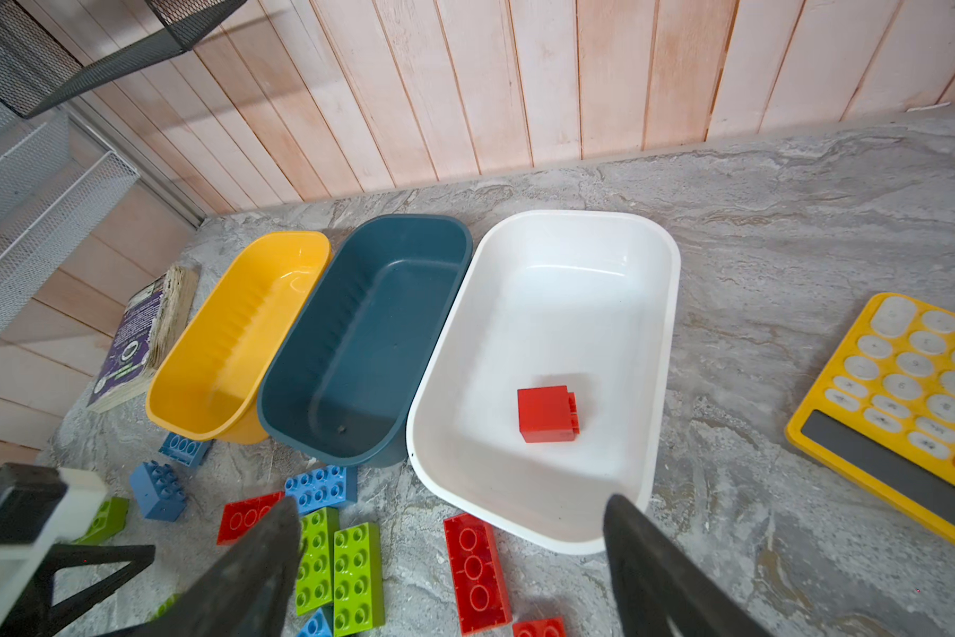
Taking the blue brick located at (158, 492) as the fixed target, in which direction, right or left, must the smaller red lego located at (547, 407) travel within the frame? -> left
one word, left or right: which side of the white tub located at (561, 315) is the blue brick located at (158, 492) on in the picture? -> left
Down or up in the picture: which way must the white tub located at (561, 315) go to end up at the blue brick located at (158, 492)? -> down
